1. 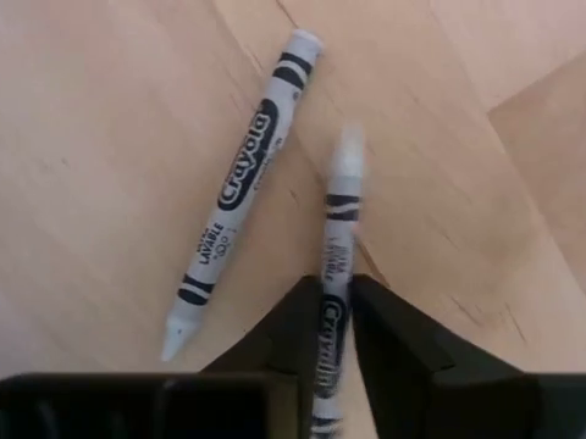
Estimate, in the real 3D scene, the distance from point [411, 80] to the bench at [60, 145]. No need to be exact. 87 millimetres
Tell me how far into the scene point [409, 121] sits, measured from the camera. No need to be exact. 97 millimetres
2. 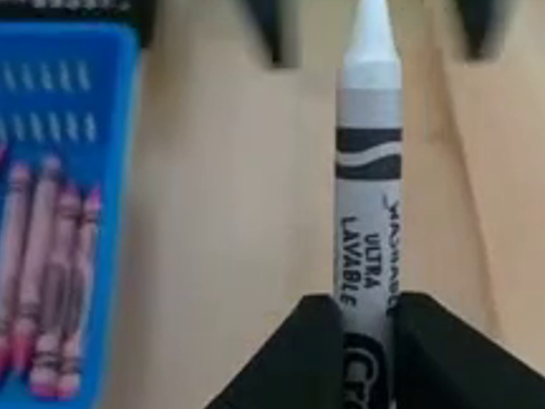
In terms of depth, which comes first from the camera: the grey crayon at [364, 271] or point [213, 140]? the grey crayon at [364, 271]
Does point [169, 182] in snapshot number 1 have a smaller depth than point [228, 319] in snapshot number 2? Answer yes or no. yes
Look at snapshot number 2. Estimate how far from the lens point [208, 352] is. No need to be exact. 285 millimetres
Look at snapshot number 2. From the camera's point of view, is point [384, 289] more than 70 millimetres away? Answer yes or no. yes
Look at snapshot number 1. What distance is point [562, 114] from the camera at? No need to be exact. 97 millimetres
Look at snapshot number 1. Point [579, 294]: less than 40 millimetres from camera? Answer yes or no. no
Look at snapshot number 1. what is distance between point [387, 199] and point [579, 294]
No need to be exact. 59 millimetres
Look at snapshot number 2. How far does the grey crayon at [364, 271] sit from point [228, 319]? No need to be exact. 196 millimetres
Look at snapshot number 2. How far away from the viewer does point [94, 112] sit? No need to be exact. 323 millimetres
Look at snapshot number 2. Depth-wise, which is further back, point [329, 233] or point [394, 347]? point [329, 233]
